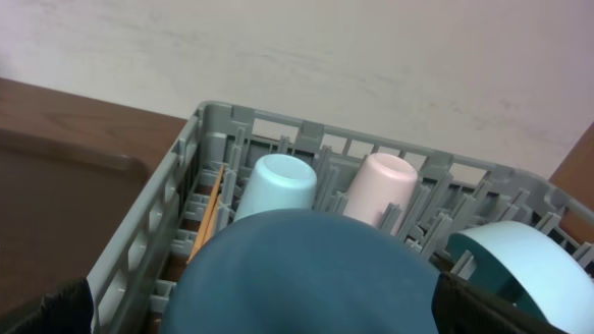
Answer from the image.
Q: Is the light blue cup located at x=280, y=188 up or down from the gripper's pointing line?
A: down
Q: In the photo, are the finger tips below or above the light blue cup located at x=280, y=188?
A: below
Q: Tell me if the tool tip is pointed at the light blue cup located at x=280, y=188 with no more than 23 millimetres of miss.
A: nope
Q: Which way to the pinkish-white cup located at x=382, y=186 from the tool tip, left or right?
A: right
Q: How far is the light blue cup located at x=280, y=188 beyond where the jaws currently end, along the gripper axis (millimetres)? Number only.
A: 174
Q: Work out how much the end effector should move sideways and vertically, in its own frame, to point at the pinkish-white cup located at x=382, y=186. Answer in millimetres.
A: right: 119 and down: 75
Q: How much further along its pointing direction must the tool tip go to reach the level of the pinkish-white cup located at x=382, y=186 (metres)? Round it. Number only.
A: 0.24
